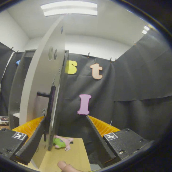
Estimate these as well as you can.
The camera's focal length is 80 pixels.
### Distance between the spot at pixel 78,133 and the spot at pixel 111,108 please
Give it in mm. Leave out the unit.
574

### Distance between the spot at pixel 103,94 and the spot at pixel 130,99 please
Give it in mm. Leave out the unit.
375

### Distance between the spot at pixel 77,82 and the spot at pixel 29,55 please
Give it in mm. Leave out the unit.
686

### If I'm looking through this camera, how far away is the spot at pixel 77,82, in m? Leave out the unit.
1.008

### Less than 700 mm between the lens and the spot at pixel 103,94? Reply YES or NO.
NO

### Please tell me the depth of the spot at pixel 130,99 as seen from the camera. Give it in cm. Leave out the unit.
72.3

